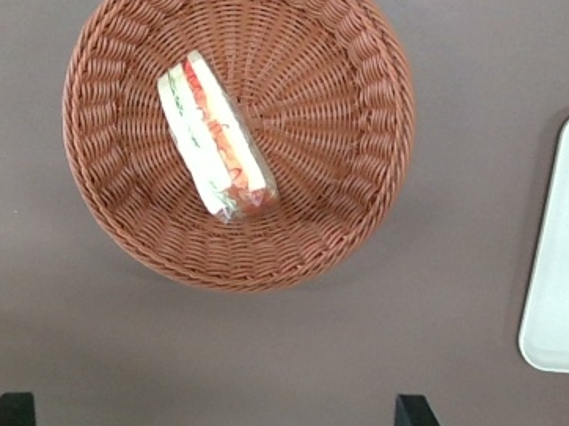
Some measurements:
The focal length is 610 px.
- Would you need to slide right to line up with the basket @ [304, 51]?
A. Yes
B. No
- A
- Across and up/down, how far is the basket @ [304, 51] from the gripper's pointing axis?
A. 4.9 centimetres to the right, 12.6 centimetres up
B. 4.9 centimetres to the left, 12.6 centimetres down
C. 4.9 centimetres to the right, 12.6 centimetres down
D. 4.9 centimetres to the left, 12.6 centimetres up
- A
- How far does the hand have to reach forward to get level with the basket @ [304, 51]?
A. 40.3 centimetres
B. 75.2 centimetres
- A
